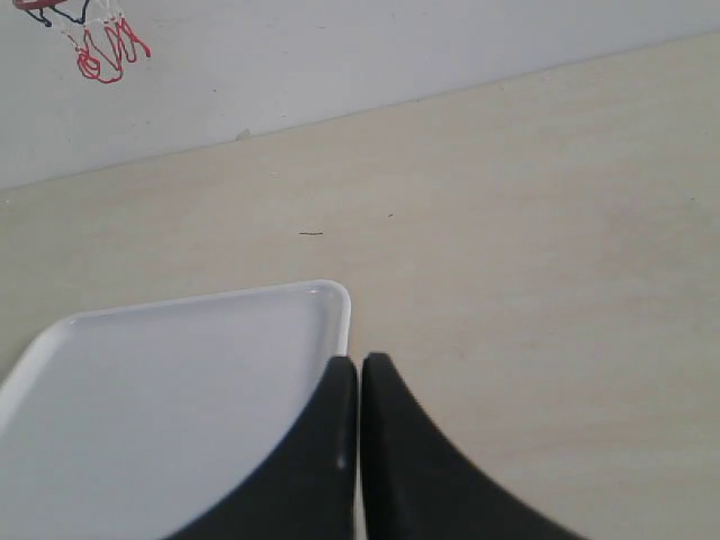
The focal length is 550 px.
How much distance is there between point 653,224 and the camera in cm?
39.3

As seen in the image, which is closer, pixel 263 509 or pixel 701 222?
pixel 263 509

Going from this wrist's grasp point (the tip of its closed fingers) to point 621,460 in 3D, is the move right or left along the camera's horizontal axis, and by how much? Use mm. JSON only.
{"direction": "right", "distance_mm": 126}

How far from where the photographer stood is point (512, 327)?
0.347 m

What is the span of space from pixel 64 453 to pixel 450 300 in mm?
266

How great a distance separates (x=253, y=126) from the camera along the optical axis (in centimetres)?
68.5

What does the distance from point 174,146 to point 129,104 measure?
0.070 m

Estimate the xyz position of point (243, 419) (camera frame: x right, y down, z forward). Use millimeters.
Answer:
(-70, 105, 339)

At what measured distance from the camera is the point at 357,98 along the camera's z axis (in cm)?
66.2

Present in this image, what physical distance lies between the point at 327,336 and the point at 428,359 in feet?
0.241

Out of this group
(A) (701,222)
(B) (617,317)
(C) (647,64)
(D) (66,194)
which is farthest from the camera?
(D) (66,194)

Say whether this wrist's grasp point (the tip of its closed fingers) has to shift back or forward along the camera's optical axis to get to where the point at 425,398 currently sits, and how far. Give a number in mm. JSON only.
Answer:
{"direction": "forward", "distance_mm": 201}

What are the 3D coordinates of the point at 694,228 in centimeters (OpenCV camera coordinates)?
(22.8, -1.2, 38.1)

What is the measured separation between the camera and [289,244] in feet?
1.578

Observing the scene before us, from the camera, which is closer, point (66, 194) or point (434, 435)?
point (434, 435)

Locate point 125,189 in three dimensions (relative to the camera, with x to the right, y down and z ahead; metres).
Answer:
(-0.273, -0.068, 0.653)

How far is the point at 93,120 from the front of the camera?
68.0 cm

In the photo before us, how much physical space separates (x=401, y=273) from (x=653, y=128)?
26.9 centimetres

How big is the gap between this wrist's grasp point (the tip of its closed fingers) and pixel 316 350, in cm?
25.6

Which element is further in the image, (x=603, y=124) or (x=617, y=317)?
(x=603, y=124)

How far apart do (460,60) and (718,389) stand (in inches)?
17.94

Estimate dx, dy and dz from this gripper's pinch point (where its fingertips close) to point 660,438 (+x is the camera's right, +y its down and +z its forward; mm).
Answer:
(147, 61, 151)

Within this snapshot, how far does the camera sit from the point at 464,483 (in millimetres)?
71

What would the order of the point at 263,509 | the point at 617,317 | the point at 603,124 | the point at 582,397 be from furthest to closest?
the point at 603,124 > the point at 617,317 > the point at 582,397 > the point at 263,509

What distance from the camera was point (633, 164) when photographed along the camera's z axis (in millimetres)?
456

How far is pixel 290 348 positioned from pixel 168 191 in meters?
0.324

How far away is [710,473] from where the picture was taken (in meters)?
0.253
